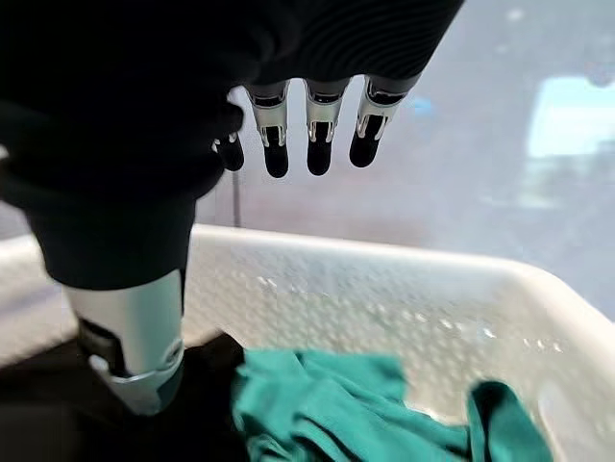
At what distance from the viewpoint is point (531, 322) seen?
0.21 metres

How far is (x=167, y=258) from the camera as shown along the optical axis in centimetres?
8.2

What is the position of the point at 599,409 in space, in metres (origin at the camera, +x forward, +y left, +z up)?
(0.142, -0.148, -0.079)

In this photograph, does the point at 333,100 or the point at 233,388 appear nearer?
the point at 333,100

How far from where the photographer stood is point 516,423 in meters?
0.17

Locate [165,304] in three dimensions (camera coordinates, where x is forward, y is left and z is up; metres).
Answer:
(0.091, 0.038, -0.018)

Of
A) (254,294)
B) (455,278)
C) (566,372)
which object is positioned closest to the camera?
(566,372)

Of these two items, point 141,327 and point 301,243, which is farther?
point 301,243

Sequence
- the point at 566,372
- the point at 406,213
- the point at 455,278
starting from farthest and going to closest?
the point at 406,213 → the point at 455,278 → the point at 566,372

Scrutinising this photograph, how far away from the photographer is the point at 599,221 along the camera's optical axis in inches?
15.75

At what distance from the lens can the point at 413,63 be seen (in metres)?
0.08

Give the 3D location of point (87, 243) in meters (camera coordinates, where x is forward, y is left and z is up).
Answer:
(0.068, 0.045, 0.001)

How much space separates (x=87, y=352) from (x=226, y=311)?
26.5 cm

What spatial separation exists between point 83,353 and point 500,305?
29.4 cm

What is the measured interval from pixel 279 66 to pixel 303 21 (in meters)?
0.02

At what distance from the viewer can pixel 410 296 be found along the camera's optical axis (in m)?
0.29

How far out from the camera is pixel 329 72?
0.08 meters

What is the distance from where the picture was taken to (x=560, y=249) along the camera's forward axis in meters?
0.42

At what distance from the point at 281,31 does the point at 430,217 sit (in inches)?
18.20

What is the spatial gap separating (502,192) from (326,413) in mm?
410

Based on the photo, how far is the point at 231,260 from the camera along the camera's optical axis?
1.130 feet

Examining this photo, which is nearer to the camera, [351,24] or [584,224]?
[351,24]

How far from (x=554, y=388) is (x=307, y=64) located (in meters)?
0.23
